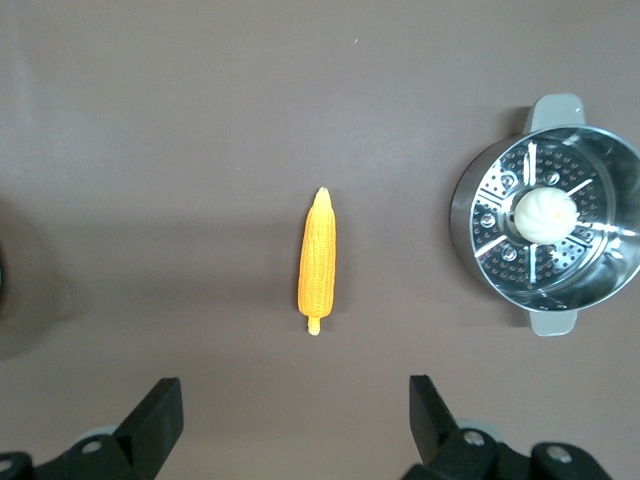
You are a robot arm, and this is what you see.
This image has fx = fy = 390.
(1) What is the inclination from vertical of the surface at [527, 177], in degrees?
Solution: About 88 degrees
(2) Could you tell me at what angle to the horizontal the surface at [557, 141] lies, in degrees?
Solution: About 75 degrees
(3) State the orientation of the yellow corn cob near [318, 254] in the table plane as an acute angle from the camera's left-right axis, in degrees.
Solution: About 89 degrees
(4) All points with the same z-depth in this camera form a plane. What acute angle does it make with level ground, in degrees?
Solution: About 9 degrees
